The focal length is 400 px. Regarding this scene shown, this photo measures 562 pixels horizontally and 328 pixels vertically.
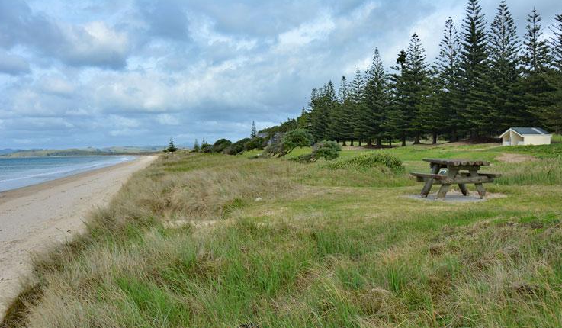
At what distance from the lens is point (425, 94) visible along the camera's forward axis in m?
43.1

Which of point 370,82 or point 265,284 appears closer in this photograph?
point 265,284

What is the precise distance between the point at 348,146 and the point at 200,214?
4591 cm

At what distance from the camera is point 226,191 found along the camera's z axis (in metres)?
9.93

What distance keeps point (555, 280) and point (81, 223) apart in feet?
33.1

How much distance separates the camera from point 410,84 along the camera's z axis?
4464 centimetres

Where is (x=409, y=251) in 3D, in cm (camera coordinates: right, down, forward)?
(131, 89, 413)

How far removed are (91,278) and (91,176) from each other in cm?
2974

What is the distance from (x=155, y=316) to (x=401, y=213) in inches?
177

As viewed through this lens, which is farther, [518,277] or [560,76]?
[560,76]

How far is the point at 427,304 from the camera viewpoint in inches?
121

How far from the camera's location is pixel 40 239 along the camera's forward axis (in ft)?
28.7

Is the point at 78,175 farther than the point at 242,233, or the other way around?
the point at 78,175

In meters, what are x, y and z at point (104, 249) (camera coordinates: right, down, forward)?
(-2.23, 1.09, 5.12)

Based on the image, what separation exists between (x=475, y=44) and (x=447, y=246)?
40.3 meters

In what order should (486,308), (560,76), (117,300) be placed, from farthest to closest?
(560,76)
(117,300)
(486,308)

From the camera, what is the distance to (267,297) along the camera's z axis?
144 inches

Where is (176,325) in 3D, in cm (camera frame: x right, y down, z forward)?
(-85, 131, 327)

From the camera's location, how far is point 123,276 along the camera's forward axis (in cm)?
419

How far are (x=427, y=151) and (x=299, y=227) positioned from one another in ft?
78.0

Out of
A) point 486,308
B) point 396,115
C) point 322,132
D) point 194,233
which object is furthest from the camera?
point 322,132

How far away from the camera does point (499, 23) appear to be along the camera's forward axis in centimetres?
3681

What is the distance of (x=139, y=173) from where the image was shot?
77.4 ft
